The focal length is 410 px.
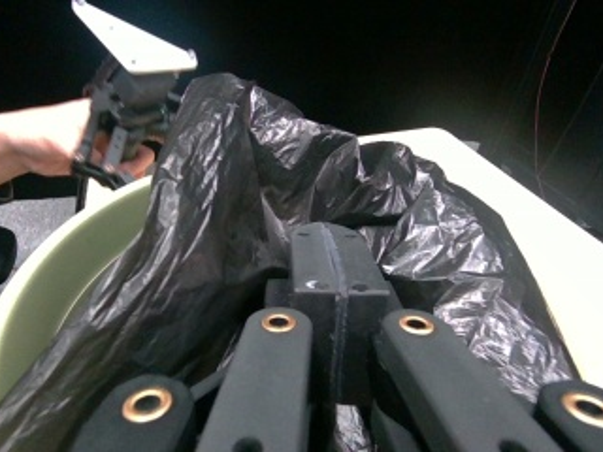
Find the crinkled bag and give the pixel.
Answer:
(260,189)

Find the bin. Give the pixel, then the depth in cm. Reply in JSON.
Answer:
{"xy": [61, 274], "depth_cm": 17.7}

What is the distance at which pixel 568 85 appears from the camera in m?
1.396

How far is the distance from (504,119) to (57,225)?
5.617ft

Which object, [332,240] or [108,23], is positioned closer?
[332,240]

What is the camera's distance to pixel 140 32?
31.0 cm

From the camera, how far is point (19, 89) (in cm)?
99.6

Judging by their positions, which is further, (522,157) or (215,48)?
(522,157)

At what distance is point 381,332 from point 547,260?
502 millimetres

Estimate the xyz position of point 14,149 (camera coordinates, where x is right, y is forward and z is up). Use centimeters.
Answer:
(-26.0, 35.6, 6.9)

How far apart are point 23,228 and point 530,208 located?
62.36 inches

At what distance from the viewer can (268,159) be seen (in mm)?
163

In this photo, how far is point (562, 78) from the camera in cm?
139.7

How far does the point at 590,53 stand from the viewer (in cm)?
132.0

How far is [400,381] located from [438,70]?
1499 millimetres

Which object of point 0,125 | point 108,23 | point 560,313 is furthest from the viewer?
point 560,313

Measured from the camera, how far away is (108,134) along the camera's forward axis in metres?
0.332

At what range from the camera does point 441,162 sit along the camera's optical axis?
654 mm

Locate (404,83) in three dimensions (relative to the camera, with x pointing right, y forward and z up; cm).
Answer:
(33.9, 137.8, 47.4)
